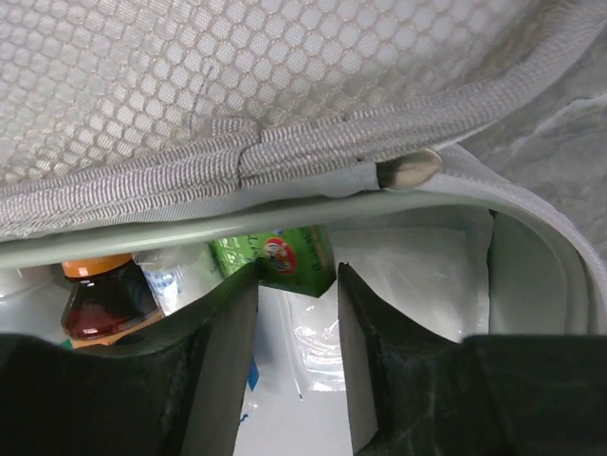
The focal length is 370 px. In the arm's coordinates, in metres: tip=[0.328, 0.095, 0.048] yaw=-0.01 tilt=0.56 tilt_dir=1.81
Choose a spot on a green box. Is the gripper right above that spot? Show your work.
Green box: pixel (275, 255)
Spot straight below the gripper: (297, 272)
Gap right in the picture ≈ -0.006 m
Gap up in the picture ≈ 0.011 m
Picture right, in the arm's axes = (cos(yaw), sin(yaw)) = (cos(-0.01), sin(-0.01)) = (1.000, -0.010)
Picture up, in the arm's axes = (-sin(yaw), cos(yaw)) = (0.010, 1.000)
Move = gap right * picture right + gap up * picture up = -0.006 * (1.000, -0.010) + 0.011 * (0.010, 1.000) = (-0.006, 0.011) m
Goal = tip + move = (0.328, 0.095) + (-0.006, 0.011) = (0.322, 0.106) m
Distance to move = sqrt((-0.006)^2 + 0.011^2) = 0.013 m
Lined up (within 0.02 m)? 0.013 < 0.02, so yes
